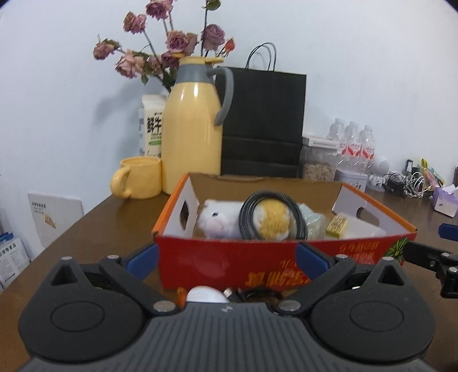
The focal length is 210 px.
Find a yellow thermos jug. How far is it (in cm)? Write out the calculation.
Position in the image: (194, 115)
Edge pixels: (162, 120), (222, 130)
Span in the image = √((222 − 162)² + (130 − 120)²) = 61 px
Actual span ≈ 13.1 cm
Depth = focal length × actual span ÷ span in the image = 210 × 13.1 ÷ 61 = 45.1 cm
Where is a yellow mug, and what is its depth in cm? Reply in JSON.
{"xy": [137, 180], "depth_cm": 41.9}
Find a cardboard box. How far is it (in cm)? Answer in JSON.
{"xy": [191, 261], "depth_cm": 18.6}
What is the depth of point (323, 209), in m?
0.426
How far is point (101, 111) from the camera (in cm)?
64.5
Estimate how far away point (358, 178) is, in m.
0.567
